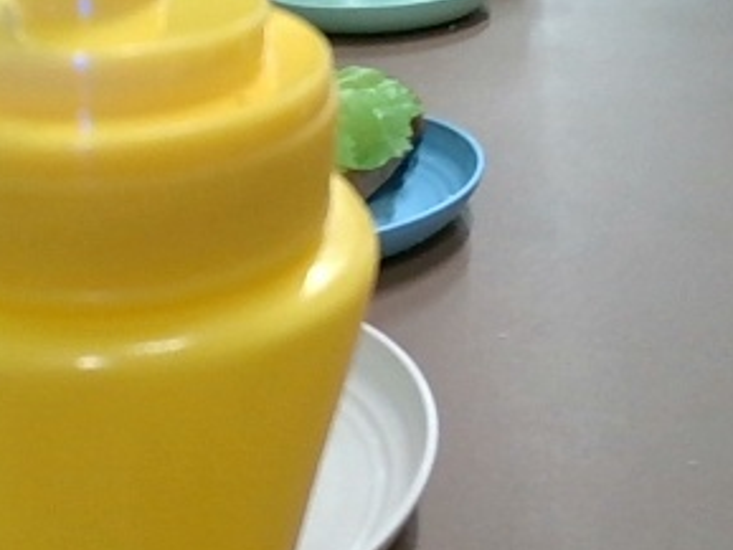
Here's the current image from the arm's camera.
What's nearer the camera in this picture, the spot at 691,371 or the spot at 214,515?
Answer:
The spot at 214,515.
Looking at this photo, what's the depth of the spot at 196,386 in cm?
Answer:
7.6cm.
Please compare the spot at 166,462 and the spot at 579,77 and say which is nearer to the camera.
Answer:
The spot at 166,462.
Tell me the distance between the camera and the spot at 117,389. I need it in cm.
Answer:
7.3cm.
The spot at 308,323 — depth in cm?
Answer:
8.1cm.
